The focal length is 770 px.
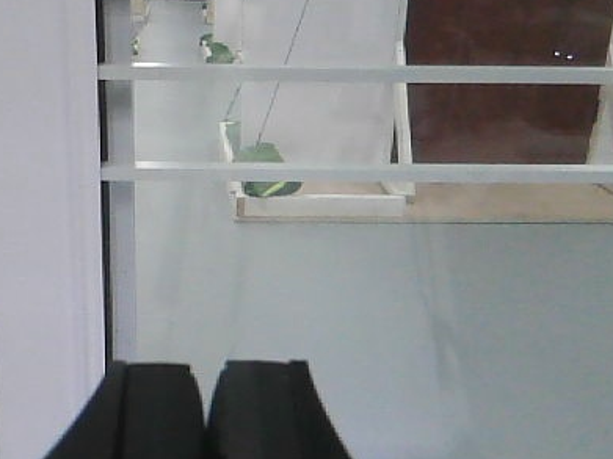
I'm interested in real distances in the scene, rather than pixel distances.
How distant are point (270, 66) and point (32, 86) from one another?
0.161 m

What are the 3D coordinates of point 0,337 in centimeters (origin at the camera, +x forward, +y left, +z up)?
(49.6, 20.3, -7.2)

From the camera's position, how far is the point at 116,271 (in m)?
0.517

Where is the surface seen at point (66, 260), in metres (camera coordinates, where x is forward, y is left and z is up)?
(0.489, 0.156, -0.021)

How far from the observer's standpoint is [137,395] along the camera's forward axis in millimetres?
101

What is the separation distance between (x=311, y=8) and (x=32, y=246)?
0.760 feet

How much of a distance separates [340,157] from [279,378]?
1.472 ft

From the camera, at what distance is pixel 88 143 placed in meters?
0.468

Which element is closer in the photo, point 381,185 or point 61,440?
point 61,440

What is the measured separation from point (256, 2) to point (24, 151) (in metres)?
0.171

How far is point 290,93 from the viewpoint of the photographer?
52.7 cm

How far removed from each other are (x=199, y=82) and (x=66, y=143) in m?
0.092

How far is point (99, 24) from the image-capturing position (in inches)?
18.09

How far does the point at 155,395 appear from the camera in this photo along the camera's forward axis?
10.1 centimetres

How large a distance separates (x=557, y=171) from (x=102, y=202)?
302mm

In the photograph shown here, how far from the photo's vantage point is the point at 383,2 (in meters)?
0.469

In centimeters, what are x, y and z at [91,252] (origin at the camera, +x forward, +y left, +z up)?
(49.3, 14.0, -1.6)

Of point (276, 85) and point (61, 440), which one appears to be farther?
point (276, 85)

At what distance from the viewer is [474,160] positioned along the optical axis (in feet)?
1.777

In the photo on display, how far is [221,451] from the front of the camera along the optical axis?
8.9 centimetres
